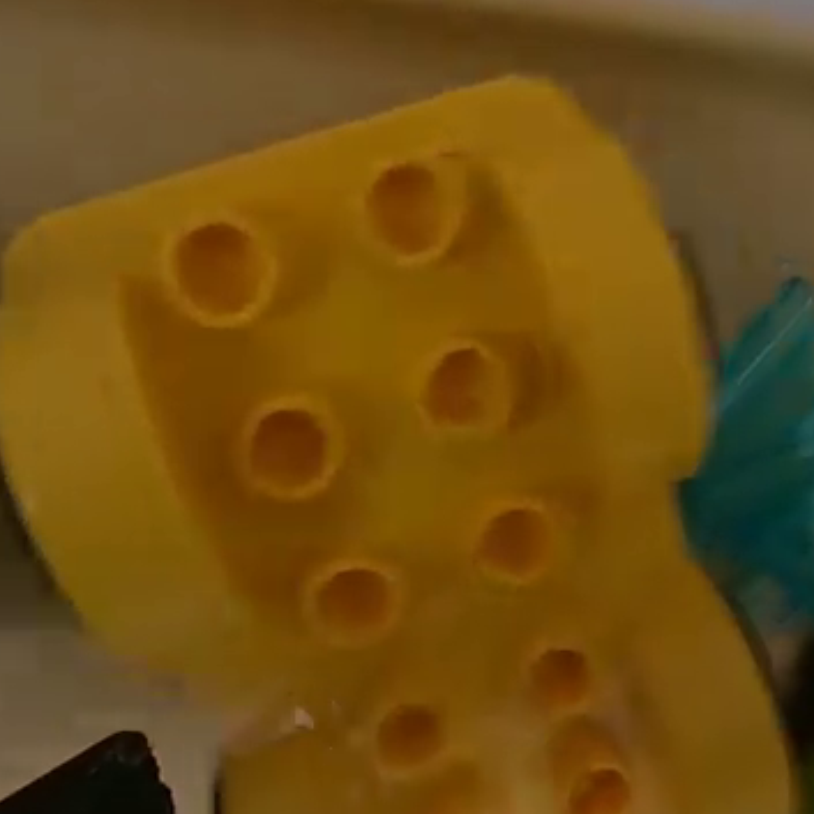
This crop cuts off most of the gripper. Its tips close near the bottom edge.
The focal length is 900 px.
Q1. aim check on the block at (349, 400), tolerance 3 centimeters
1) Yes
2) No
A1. 2) No

